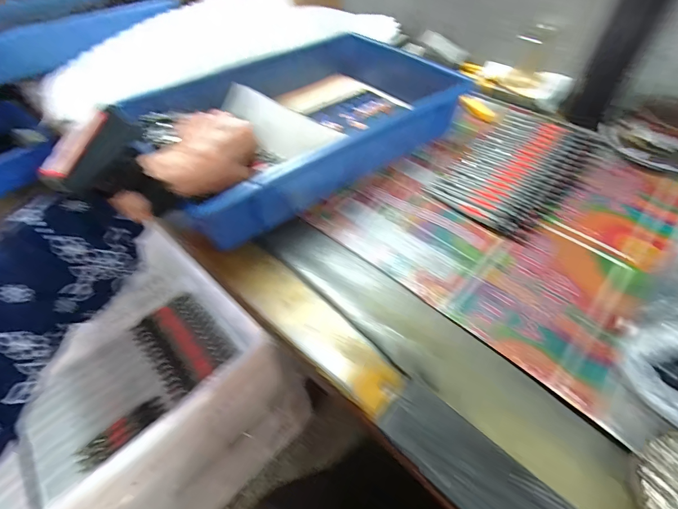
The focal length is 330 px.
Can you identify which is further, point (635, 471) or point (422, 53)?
point (422, 53)

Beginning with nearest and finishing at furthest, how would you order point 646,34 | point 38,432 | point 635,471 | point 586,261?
point 635,471
point 586,261
point 646,34
point 38,432

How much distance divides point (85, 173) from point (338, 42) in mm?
511

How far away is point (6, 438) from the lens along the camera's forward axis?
22.4 centimetres

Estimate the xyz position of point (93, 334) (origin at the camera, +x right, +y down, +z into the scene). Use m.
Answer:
(-0.459, 0.149, 0.620)

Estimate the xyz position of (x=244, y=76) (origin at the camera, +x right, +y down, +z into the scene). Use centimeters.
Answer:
(-15.1, -28.4, 52.9)

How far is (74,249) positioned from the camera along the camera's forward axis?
9.45 inches

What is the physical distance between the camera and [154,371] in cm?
60.0

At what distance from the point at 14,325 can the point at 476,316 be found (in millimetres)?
357

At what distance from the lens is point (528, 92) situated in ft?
1.823

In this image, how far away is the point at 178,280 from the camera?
2.193 feet

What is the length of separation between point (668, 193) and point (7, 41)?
3.477 feet

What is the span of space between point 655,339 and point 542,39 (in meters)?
0.508

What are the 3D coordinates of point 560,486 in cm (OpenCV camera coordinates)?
(15.1, 15.8, 22.5)

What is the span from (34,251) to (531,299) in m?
0.409

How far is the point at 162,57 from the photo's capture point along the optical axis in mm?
771

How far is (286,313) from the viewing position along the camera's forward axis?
12.28 inches

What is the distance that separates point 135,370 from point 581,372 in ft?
2.195

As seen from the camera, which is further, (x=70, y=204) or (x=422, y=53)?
(x=422, y=53)

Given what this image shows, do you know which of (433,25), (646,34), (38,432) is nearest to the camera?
(646,34)

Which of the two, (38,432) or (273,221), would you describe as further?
(38,432)

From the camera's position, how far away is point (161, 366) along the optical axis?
0.606 meters

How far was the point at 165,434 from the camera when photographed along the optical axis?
36.8 centimetres
